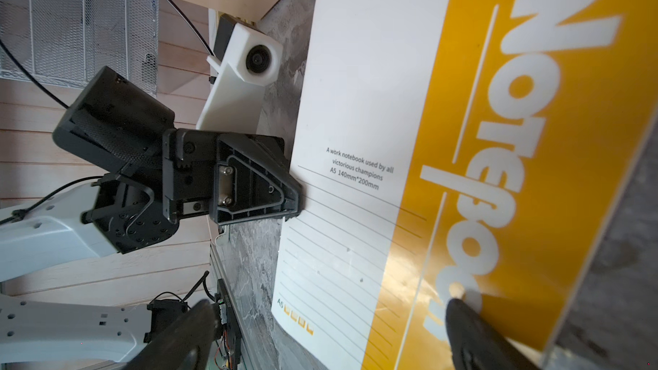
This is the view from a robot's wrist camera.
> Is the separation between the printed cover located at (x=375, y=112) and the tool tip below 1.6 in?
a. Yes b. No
b
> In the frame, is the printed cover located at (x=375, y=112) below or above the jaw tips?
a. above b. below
a
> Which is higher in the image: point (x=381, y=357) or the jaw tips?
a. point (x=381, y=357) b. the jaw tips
b
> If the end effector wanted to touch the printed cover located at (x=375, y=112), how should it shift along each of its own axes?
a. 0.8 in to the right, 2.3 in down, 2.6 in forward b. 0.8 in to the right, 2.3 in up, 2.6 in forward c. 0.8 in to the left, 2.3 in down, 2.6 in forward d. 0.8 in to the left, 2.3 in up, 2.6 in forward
b
